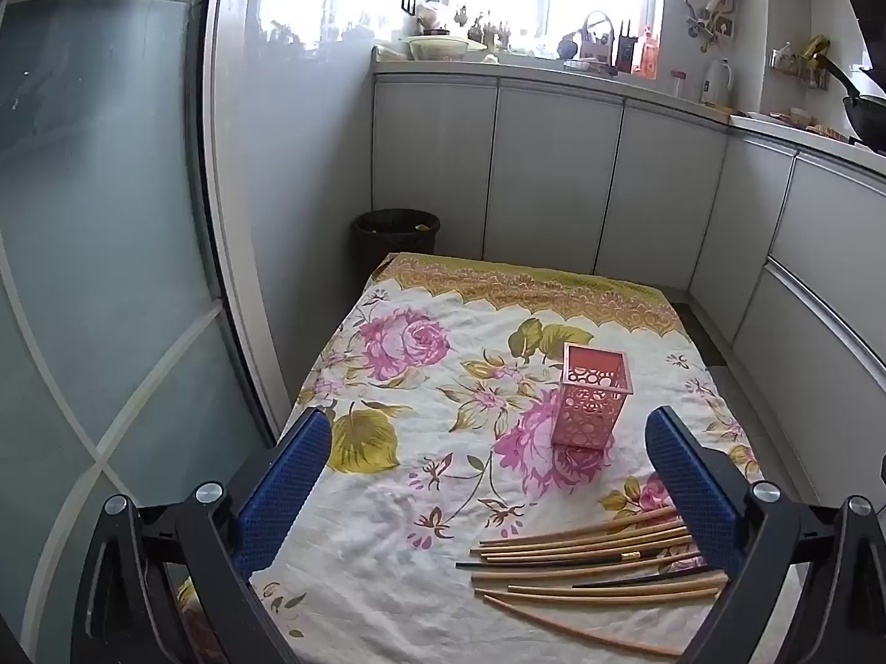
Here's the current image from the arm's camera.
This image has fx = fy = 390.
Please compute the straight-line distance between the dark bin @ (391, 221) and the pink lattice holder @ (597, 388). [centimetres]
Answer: about 99.9 centimetres
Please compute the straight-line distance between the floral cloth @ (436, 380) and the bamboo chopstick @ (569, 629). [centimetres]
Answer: about 35.7 centimetres
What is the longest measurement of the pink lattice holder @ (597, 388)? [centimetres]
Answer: about 11.8 centimetres
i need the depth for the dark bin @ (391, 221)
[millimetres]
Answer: about 1214 millimetres
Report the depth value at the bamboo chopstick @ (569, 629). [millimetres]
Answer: about 238 millimetres
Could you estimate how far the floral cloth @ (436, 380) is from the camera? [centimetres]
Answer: about 51.6 centimetres
